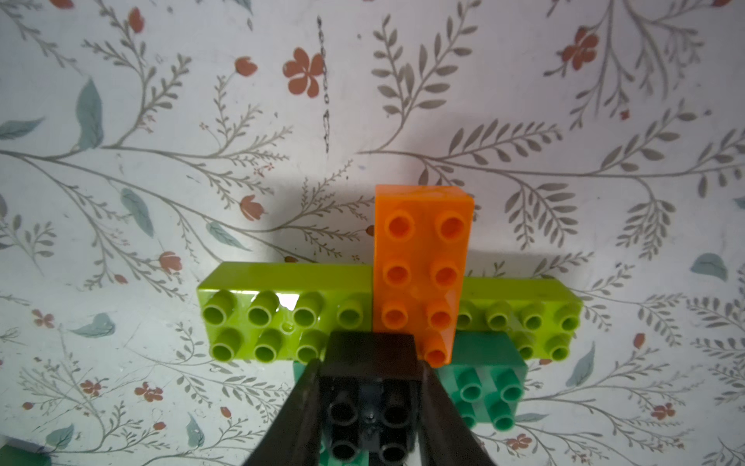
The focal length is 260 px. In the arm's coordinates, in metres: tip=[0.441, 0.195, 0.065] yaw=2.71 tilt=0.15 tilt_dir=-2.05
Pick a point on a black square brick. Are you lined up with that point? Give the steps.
Black square brick: at (369, 351)
Where the gripper would land: (371, 376)
Error right in the picture ≈ -0.001 m
Error up in the picture ≈ 0.012 m
Picture right, in the arm's axes = (cos(yaw), sin(yaw)) = (cos(2.71), sin(2.71)) = (-0.908, 0.418)
Picture up, in the arm's axes = (-sin(yaw), cos(yaw)) = (-0.418, -0.908)
Move = error right × picture right + error up × picture up = -0.001 × (-0.908, 0.418) + 0.012 × (-0.418, -0.908) = (-0.004, -0.011) m
Goal = tip + move = (0.441, 0.195) + (-0.004, -0.011) = (0.437, 0.184) m
Distance to move = √((-0.004)² + (-0.011)²) = 0.012 m
Lined up (within 0.02 m)? 0.012 < 0.02, so yes
